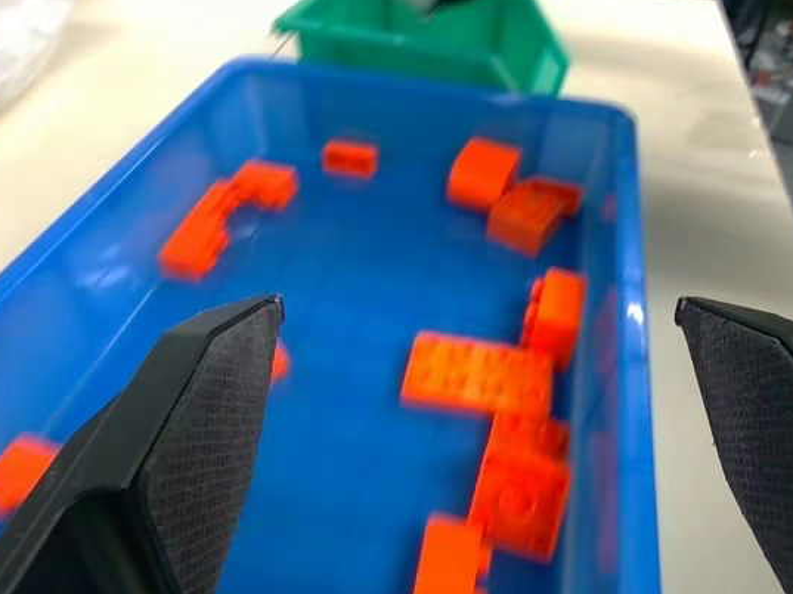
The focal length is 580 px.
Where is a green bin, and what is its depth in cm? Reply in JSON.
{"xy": [508, 30], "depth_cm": 42.0}
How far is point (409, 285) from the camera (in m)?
0.290
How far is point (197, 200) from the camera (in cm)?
31.3
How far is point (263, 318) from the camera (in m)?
0.093
